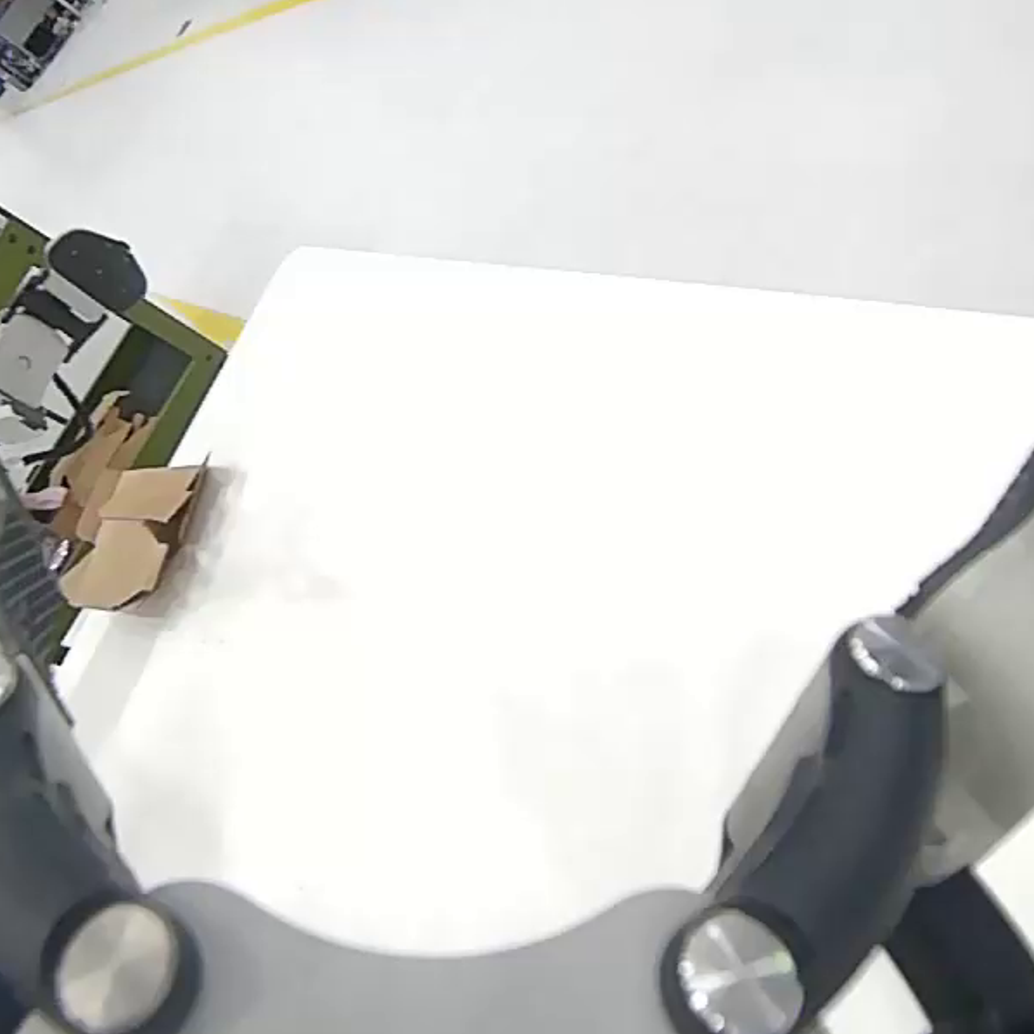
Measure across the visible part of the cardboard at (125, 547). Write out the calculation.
Physical span ≈ 13.0 cm
Opposite edges: (102, 607), (156, 468)
Span in the image = √((156 - 102)² + (607 - 468)²) = 149 px
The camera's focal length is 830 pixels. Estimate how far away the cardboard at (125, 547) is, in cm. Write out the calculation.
Distance = focal length · physical span / span in the image = 830 · 13.0 / 149 = 72.4 cm
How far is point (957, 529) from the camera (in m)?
0.340
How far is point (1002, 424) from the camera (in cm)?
34.6
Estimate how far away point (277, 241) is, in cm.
232.7
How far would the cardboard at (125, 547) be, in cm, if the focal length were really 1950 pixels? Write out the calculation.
Distance = focal length · physical span / span in the image = 1950 · 13.0 / 149 = 170.1 cm
